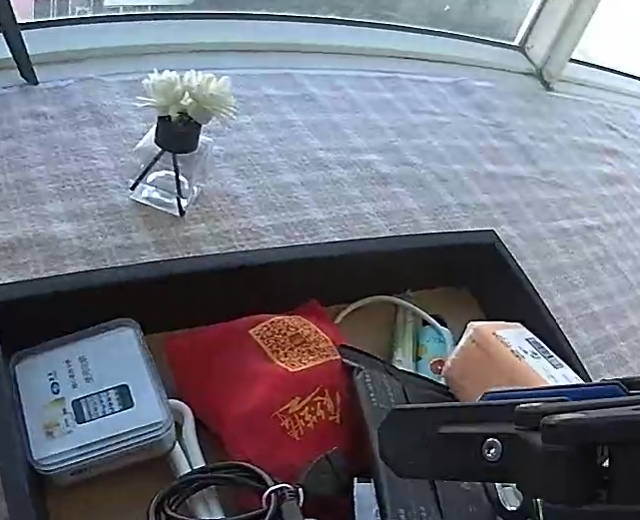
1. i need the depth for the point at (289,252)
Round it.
Around 34 cm.
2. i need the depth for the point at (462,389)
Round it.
Around 33 cm.
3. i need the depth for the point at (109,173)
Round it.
Around 41 cm.
